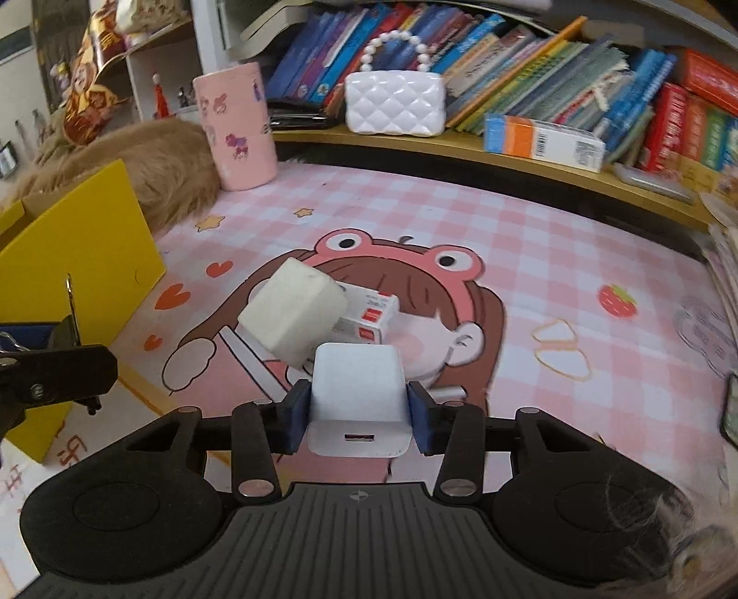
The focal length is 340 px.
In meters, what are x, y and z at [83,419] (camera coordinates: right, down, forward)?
(-0.191, 0.079, 0.175)

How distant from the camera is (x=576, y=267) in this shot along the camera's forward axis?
0.820 feet

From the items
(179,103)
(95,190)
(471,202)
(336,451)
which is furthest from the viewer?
(179,103)

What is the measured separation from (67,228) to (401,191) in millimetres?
326

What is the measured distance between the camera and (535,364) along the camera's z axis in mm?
187

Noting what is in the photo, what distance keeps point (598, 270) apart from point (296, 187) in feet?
1.119

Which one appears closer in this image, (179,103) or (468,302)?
(468,302)

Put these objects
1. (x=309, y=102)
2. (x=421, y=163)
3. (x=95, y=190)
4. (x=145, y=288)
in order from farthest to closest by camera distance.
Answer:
(x=309, y=102), (x=421, y=163), (x=145, y=288), (x=95, y=190)

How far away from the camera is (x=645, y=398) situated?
0.153m

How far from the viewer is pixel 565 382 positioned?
174 millimetres

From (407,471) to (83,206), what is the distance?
0.271m

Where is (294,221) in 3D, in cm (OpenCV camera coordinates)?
(-6.2, -8.4, 33.5)

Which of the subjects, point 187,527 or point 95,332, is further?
point 95,332

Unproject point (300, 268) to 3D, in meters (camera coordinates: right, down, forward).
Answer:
(-0.032, -0.022, 0.198)

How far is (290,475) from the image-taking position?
15.2 cm

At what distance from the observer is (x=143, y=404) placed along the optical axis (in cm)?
18.5

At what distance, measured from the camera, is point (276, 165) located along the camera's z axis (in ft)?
1.401

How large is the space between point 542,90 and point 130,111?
3.410 feet

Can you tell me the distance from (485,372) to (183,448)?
0.166 meters

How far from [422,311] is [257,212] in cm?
22.9

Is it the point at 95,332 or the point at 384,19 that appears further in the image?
the point at 384,19

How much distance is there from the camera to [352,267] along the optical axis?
27.0 cm

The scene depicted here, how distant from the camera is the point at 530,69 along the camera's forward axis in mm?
307
